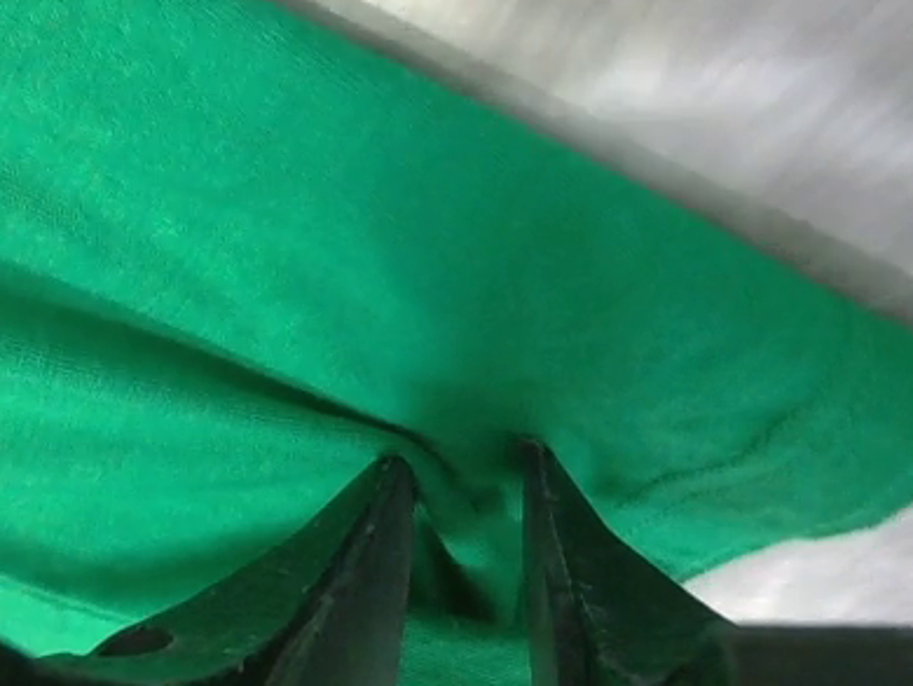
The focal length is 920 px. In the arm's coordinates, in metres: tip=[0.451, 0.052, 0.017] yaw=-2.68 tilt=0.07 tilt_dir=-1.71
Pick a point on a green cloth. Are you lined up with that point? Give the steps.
Green cloth: pixel (113, 254)
Going straight down, the gripper lands at: (465, 468)
Gap right in the image ≈ -0.041 m
Gap up in the image ≈ 0.048 m
Image right, in the arm's axes = (cos(yaw), sin(yaw)) = (cos(-2.68), sin(-2.68)) = (-0.895, -0.445)
Image up, in the arm's axes = (-sin(yaw), cos(yaw)) = (0.445, -0.895)
Move = gap right · image right + gap up · image up = -0.041 · (-0.895, -0.445) + 0.048 · (0.445, -0.895) = (0.058, -0.025) m
Target = tip + move = (0.451, 0.052) + (0.058, -0.025) = (0.509, 0.027) m
Length of the move = √(0.058² + (-0.025)²) = 0.063 m
Lined up (within 0.02 m)? 0.063 ≥ 0.02, so no
